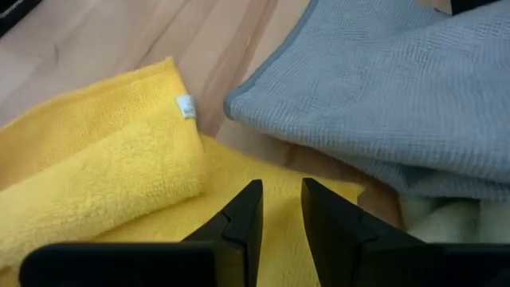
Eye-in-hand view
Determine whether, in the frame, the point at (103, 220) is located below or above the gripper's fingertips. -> below
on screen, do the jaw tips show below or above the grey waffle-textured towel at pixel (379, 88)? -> below
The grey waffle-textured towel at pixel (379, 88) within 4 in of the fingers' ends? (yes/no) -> yes
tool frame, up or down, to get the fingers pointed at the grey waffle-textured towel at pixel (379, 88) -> up
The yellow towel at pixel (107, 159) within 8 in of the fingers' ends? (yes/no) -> yes
